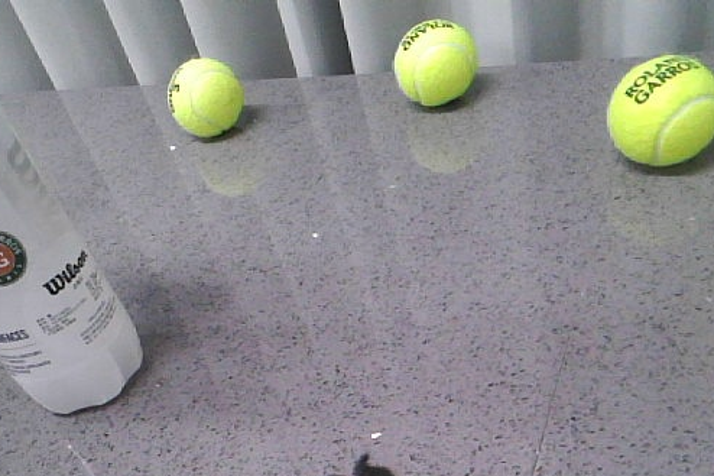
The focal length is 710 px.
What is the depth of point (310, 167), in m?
0.60
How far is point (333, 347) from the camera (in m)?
0.42
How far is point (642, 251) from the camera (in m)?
0.42
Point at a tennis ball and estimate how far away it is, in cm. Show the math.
Position in the image: (668, 102)
Endpoints: (665, 55), (665, 165)
Size in pixels = 165 - 55 = 110 px
True size ≈ 6.8 cm
Depth = focal length × true size / size in pixels = 710 × 6.8 / 110 = 43.9 cm
